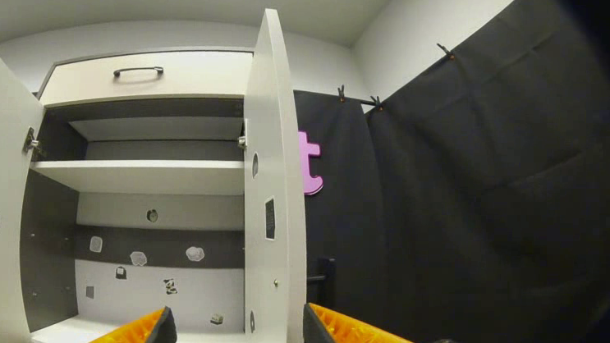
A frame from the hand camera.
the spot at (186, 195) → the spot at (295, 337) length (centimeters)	56.8
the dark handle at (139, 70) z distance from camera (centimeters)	42.4
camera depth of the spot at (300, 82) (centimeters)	194.8
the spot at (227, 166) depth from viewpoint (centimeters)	42.7
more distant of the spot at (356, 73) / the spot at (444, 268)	spot at (356, 73)
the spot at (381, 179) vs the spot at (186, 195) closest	spot at (186, 195)
